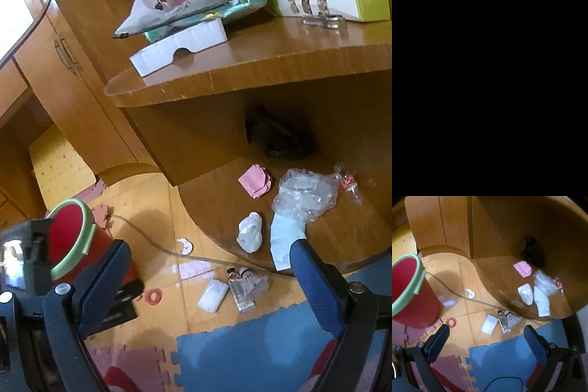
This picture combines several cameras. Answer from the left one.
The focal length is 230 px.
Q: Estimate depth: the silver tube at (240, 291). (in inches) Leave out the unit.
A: 18.3
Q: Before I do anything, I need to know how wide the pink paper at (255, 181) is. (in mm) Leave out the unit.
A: 65
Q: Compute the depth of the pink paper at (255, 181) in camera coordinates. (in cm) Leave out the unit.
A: 50.0
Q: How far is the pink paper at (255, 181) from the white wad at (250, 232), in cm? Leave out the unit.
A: 14.1
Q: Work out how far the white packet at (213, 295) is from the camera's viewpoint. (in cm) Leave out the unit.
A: 47.8
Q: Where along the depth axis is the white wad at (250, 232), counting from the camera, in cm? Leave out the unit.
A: 39.5
